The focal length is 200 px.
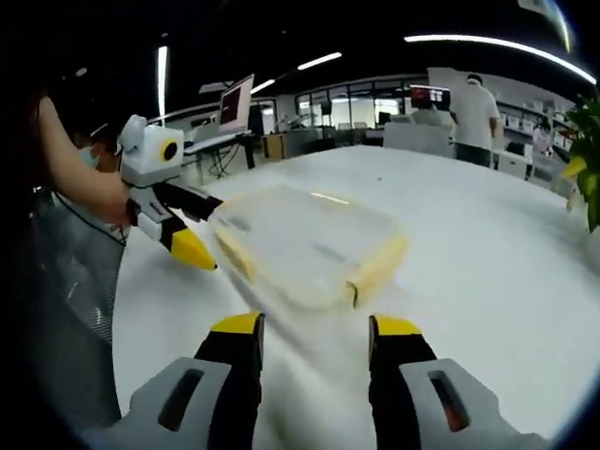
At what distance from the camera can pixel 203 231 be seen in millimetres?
335

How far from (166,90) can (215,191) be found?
5.55 m

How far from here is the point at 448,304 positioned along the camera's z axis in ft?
0.47

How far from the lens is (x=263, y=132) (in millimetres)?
5419

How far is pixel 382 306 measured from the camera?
161 mm

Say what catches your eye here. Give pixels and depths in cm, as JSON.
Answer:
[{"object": "yellow latches", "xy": [375, 267], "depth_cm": 10.7}]

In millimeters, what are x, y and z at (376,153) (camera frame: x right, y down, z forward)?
(351, -332, 858)

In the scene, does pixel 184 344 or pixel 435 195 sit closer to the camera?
pixel 184 344

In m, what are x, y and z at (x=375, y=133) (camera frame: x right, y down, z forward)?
(1.732, -2.140, 4.181)

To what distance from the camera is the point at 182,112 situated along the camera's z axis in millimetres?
4682

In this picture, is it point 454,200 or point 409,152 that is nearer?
point 454,200

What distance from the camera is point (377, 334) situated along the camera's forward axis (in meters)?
0.08

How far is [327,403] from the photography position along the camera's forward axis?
0.10m

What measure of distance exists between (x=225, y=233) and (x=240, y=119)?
75.6 cm

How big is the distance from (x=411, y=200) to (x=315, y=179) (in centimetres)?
26.4

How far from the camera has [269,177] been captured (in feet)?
2.01

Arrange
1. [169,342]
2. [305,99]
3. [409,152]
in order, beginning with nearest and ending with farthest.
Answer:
[169,342] → [409,152] → [305,99]
